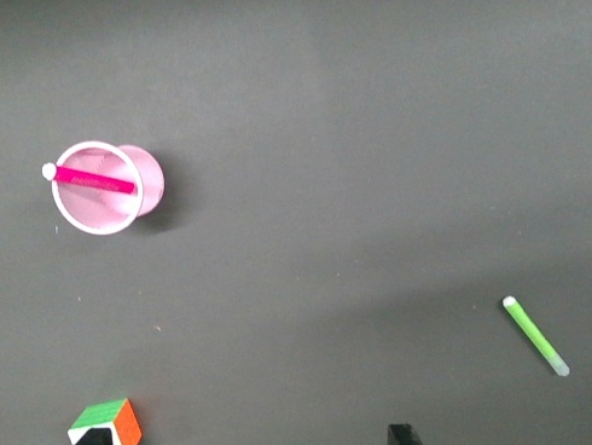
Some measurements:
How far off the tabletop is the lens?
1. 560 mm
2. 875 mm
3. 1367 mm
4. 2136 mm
1.
